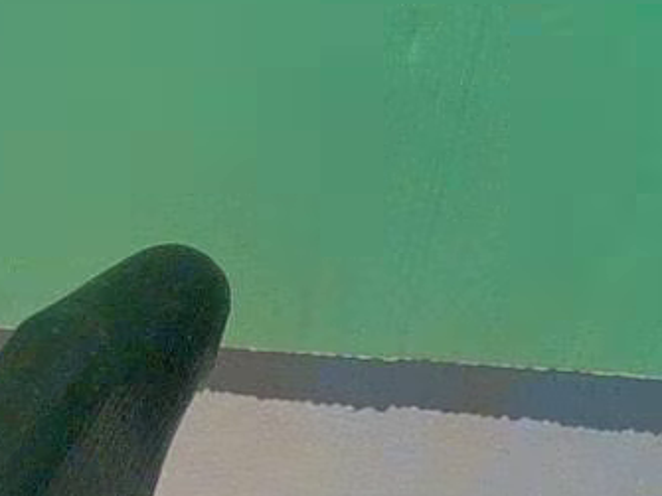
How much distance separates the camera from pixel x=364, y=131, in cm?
15.5 cm
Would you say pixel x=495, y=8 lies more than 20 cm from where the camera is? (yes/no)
no
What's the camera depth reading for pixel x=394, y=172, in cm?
16.2 cm
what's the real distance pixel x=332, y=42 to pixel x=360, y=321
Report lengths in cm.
6.8 cm
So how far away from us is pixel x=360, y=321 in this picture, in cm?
18.5 cm
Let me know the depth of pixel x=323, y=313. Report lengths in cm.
18.3 cm
